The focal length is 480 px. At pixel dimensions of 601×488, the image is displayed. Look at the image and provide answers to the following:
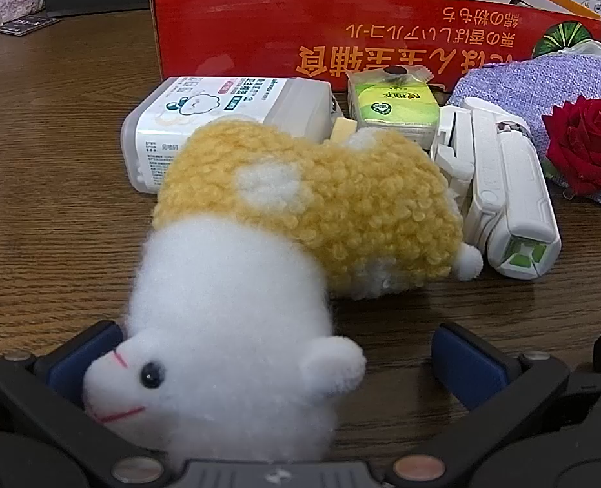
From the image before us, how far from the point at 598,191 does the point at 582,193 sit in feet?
0.089

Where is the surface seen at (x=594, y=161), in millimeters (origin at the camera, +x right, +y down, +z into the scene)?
(145, -38, 204)

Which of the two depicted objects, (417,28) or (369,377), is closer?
(369,377)

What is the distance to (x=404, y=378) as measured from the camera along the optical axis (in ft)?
0.496

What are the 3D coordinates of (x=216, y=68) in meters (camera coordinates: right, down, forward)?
(-0.052, -0.110, 0.285)

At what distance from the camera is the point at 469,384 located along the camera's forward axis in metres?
0.118

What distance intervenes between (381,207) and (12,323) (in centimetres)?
14.0

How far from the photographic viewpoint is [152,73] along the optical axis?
0.330 m

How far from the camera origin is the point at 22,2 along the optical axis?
475 mm

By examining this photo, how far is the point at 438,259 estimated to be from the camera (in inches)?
5.52

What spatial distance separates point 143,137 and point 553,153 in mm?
193

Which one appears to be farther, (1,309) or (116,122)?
(116,122)

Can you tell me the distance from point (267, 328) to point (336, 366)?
1.8 cm

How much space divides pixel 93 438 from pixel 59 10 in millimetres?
560

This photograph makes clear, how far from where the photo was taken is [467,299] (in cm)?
17.7

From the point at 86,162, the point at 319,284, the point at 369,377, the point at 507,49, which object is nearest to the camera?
the point at 319,284

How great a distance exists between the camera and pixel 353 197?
0.132 meters

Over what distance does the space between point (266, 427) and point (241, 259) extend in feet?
0.135

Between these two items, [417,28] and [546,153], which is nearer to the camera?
[546,153]

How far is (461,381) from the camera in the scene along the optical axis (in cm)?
12.3

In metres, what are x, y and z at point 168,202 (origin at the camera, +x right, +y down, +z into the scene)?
(-0.036, -0.011, 0.129)

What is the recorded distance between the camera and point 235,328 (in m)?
0.106

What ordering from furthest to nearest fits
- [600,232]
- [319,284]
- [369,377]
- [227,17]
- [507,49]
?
1. [507,49]
2. [227,17]
3. [600,232]
4. [369,377]
5. [319,284]
